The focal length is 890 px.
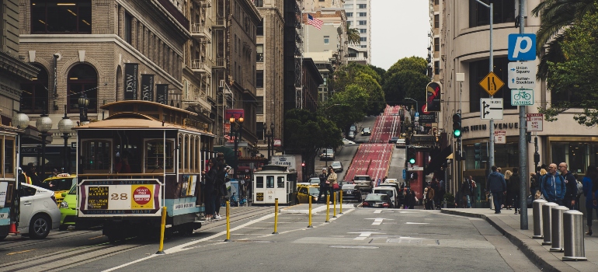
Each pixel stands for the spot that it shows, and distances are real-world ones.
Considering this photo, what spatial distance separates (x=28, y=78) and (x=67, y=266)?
2464 centimetres

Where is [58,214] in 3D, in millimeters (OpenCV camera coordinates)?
(-6191, 2010, 23016)

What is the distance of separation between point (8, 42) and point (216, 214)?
14702 millimetres

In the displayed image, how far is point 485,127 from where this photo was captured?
50.1m

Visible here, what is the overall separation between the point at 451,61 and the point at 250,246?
45090mm

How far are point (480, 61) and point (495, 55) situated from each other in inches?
80.6

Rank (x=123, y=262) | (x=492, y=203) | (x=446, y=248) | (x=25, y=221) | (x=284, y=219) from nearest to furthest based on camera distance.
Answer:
(x=123, y=262) → (x=446, y=248) → (x=25, y=221) → (x=284, y=219) → (x=492, y=203)

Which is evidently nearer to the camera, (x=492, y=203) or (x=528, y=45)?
(x=528, y=45)

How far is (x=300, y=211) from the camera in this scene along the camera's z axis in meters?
34.7

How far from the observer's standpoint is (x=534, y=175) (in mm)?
34000

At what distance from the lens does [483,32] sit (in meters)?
49.9

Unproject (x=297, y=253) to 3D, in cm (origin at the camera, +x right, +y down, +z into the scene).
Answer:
(-2, 217, 1645)

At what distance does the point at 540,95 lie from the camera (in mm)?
48906

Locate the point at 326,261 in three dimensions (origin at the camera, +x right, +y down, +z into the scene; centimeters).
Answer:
(47, 213, 1516)

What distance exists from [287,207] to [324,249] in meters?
20.5

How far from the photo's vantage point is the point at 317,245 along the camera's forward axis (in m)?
18.3

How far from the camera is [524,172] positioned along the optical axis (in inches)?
880

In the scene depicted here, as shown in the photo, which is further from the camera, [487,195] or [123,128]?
[487,195]

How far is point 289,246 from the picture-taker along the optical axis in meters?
18.0

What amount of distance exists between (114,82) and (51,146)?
15.0 feet

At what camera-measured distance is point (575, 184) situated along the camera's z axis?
886 inches

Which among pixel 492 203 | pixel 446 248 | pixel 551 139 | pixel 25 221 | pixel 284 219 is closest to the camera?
pixel 446 248

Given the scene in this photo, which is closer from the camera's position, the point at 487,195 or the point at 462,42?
the point at 487,195
